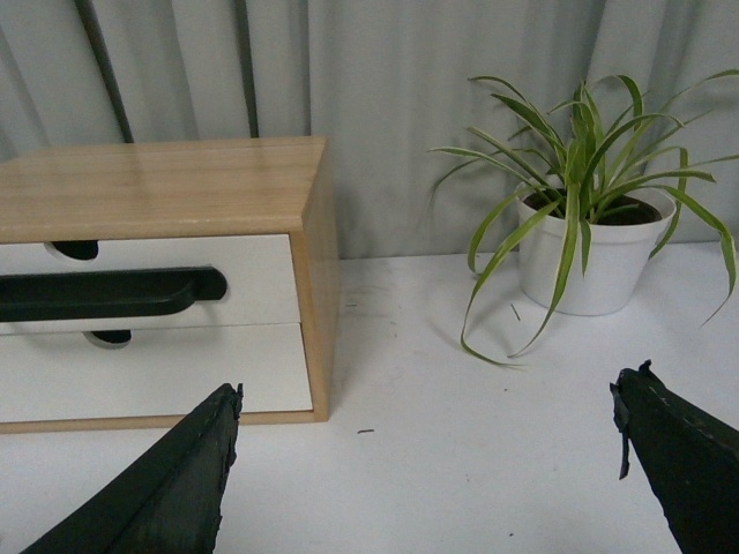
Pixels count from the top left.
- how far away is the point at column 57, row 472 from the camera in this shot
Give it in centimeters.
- 41 cm
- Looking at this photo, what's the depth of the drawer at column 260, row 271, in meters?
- 0.35 m
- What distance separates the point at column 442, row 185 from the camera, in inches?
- 26 in
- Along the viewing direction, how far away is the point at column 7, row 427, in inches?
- 18 in
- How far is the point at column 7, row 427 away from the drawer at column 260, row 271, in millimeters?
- 326 mm
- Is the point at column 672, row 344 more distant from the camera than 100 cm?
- No
